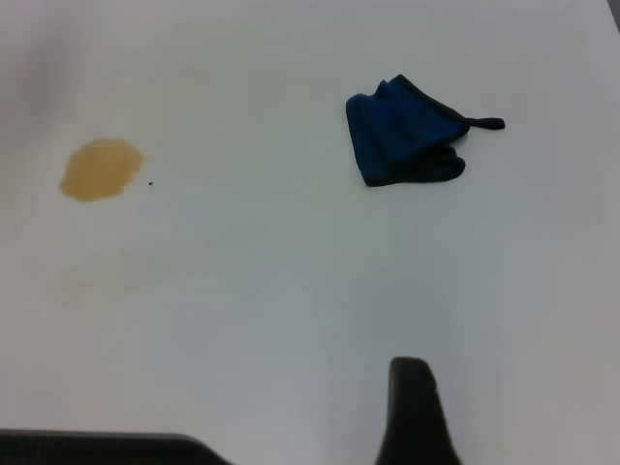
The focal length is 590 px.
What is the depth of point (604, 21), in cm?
70.4
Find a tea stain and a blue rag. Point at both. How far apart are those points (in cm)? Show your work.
Tea stain: at (99, 170), depth: about 61.1 cm
Blue rag: at (407, 145), depth: about 59.2 cm
Offset in the image plane: about 31.5 cm
Depth offset = 61.1 - 59.2 = 1.9 cm
Total distance = sqrt(offset in the image plane^2 + depth offset^2) = sqrt(31.5^2 + 1.9^2) = 31.6 cm
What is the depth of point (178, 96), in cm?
66.5
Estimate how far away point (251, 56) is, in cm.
69.7
